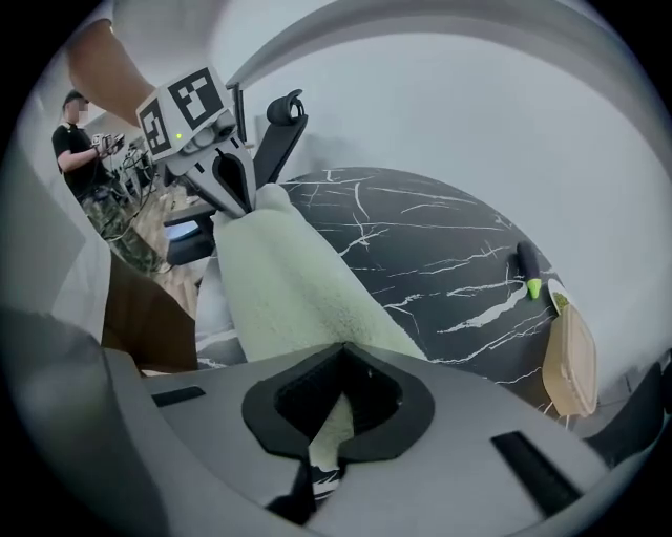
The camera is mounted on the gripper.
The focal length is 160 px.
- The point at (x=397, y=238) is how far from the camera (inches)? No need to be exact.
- ~9 inches
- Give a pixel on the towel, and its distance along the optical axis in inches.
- (x=289, y=282), 5 inches
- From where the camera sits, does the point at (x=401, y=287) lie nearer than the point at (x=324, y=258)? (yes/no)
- No
